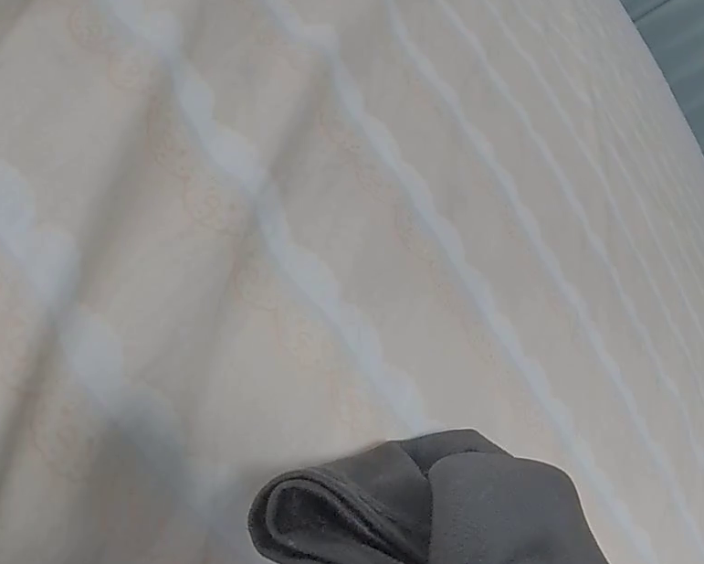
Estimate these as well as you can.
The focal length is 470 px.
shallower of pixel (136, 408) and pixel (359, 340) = pixel (136, 408)
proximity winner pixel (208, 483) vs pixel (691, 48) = pixel (208, 483)
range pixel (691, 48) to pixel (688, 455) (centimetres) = 124
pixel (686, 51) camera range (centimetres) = 106
